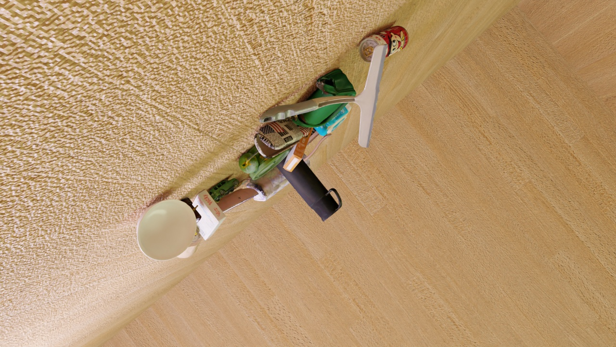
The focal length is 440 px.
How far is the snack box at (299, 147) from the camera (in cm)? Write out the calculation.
Endpoints: (312, 128), (286, 170)
True size ≈ 12.4 cm
Apparent size = √((312 - 286)² + (170 - 128)²) = 49 px
Depth = focal length · true size / apparent size = 440 · 12.4 / 49 = 111.3 cm
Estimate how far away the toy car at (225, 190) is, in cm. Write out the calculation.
Endpoints: (211, 196), (237, 178)
True size ≈ 8.0 cm
Apparent size = √((237 - 211)² + (196 - 178)²) = 32 px
Depth = focal length · true size / apparent size = 440 · 8.0 / 32 = 110.0 cm
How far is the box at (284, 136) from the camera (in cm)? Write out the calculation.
Endpoints: (261, 155), (309, 127)
True size ≈ 11.8 cm
Apparent size = √((309 - 261)² + (155 - 127)²) = 56 px
Depth = focal length · true size / apparent size = 440 · 11.8 / 56 = 92.7 cm
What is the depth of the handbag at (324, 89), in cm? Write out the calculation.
Endpoints: (345, 74), (296, 124)
True size ≈ 15.2 cm
Apparent size = √((345 - 296)² + (124 - 74)²) = 70 px
Depth = focal length · true size / apparent size = 440 · 15.2 / 70 = 95.5 cm
